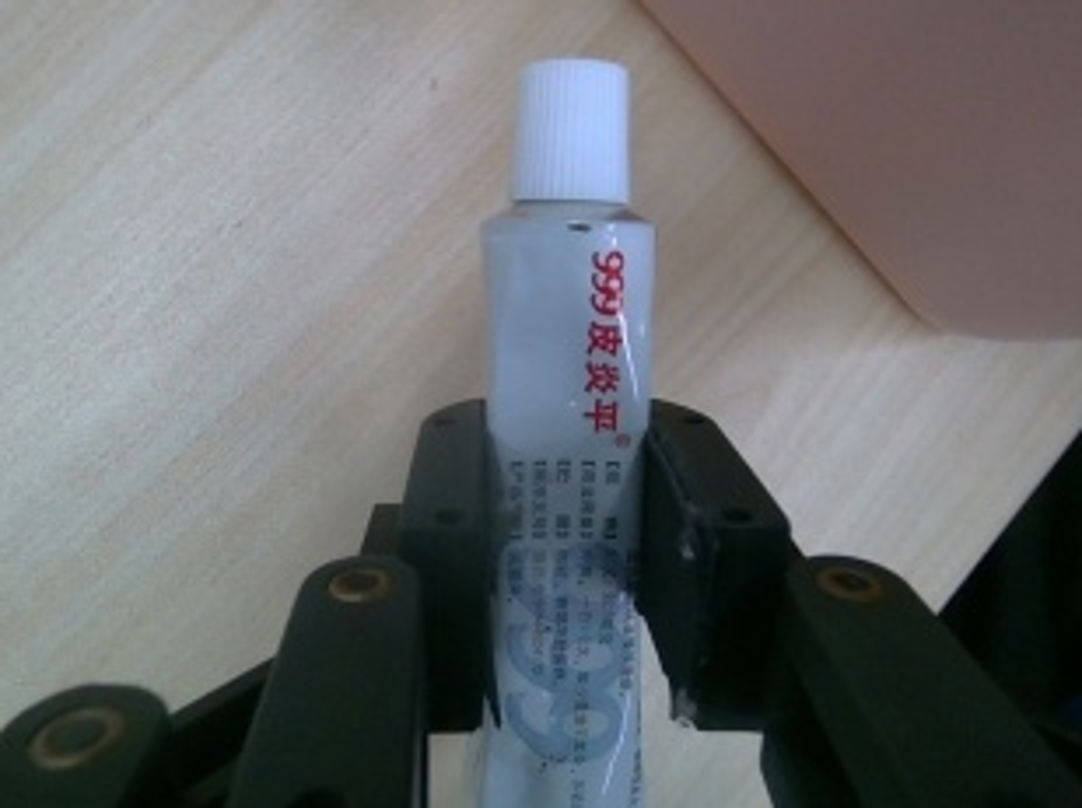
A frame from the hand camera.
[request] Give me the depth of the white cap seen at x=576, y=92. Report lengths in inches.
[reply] 3.4 in
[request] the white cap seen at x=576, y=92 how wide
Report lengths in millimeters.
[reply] 12 mm
